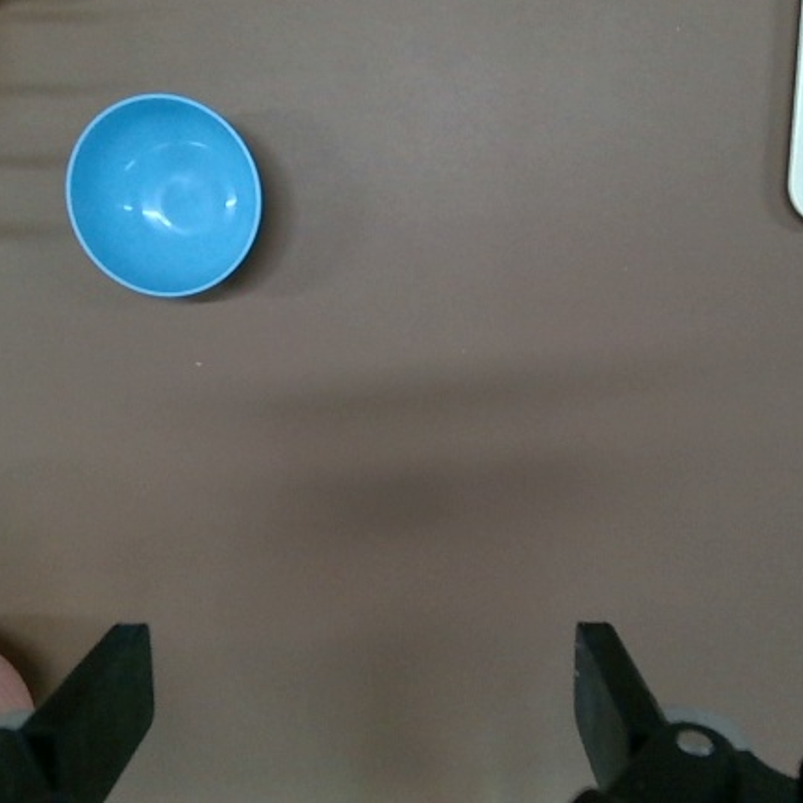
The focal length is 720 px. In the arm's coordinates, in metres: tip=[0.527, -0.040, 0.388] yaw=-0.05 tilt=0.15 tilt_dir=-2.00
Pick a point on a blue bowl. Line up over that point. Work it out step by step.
Blue bowl: at (165, 187)
Spot straight below the gripper: (426, 332)
Gap right in the picture ≈ -0.187 m
Gap up in the picture ≈ 0.111 m
Picture right, in the arm's axes = (cos(yaw), sin(yaw)) = (cos(-0.05), sin(-0.05)) = (0.999, -0.050)
Picture up, in the arm's axes = (-sin(yaw), cos(yaw)) = (0.050, 0.999)
Move = gap right · picture right + gap up · picture up = -0.187 · (0.999, -0.050) + 0.111 · (0.050, 0.999) = (-0.181, 0.120) m
Target = tip + move = (0.527, -0.040) + (-0.181, 0.120) = (0.346, 0.080) m
Distance to move = √((-0.181)² + 0.120²) = 0.217 m
Already lined up (within 0.02 m)? 0.217 ≥ 0.02, so no
